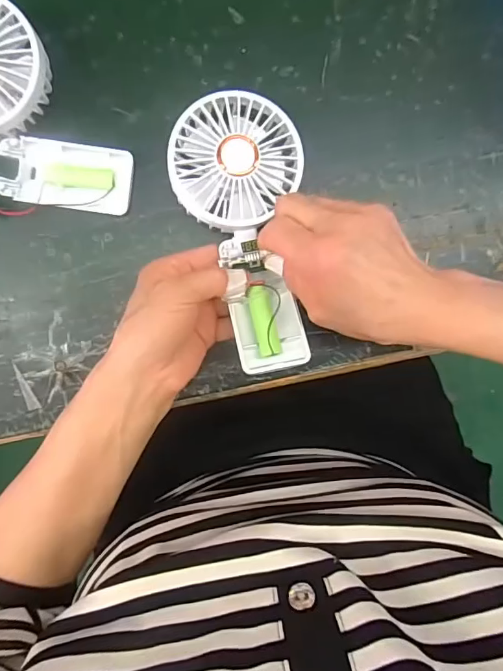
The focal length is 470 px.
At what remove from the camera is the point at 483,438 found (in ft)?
3.842

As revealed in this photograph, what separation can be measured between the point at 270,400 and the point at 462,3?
338 millimetres

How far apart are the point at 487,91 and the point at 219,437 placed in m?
0.342

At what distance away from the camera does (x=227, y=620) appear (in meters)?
0.216

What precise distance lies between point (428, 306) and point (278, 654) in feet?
0.582

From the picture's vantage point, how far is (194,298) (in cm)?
28.1

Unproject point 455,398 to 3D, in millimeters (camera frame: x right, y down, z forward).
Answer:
(496, 150, 1185)

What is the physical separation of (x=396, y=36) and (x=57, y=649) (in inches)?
17.03

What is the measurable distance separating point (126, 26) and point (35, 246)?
0.172 m

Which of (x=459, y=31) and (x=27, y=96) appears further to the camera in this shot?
(x=459, y=31)

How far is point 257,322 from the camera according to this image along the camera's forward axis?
30.6 cm

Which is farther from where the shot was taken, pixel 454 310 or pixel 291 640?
pixel 454 310

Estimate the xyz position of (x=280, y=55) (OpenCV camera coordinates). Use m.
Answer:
(0.020, -0.205, 0.334)

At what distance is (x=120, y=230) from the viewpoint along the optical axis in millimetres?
333

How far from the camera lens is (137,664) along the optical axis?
0.670ft

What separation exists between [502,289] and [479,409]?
39.69 inches

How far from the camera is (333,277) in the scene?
0.253 metres

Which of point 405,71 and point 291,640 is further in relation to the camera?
point 405,71

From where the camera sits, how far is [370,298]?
252mm

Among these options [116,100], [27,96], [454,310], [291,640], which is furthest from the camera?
[116,100]

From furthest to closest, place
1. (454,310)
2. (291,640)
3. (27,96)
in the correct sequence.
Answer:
(27,96)
(454,310)
(291,640)

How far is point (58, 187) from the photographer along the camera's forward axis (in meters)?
0.318

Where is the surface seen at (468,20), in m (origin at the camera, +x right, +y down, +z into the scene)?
(0.158, -0.232, 0.343)
